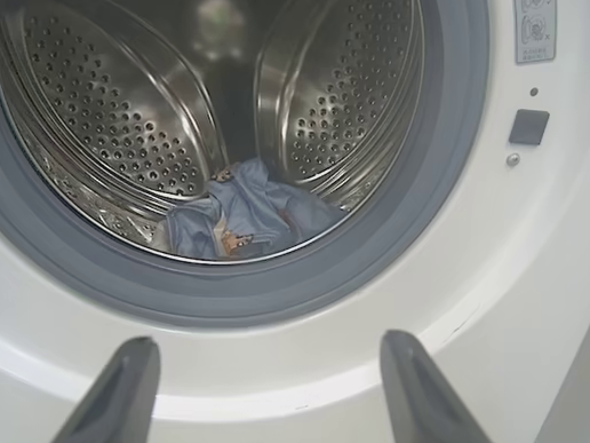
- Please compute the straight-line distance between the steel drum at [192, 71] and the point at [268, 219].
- That's roughly 20.8cm.
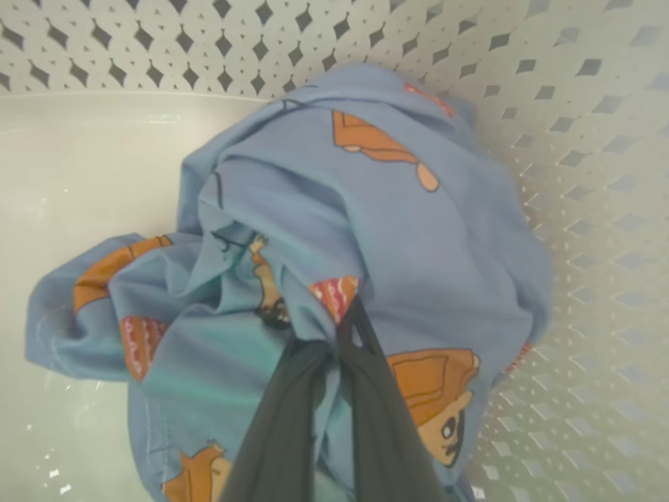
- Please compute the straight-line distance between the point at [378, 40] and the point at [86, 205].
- That's roughly 12.6cm.
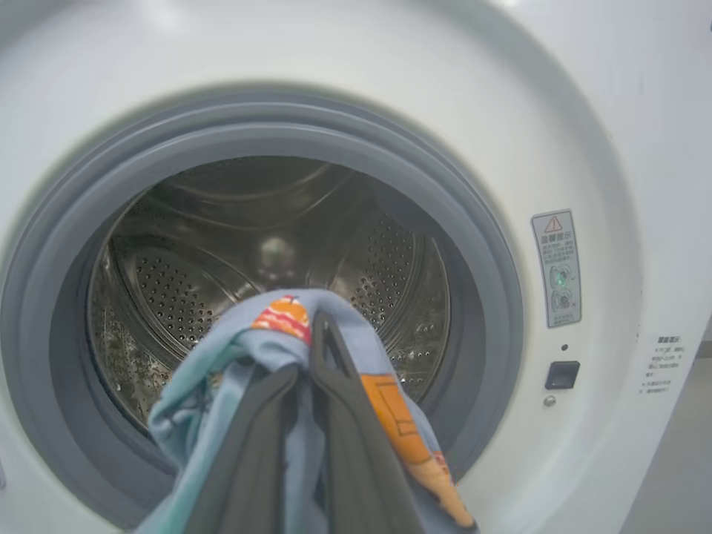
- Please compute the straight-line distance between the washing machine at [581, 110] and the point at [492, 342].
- That's roughly 14.6cm.
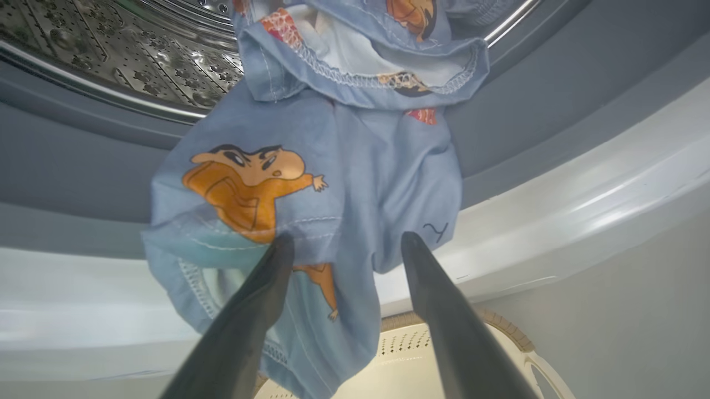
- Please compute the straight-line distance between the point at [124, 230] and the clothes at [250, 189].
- That's roughly 5.2cm.
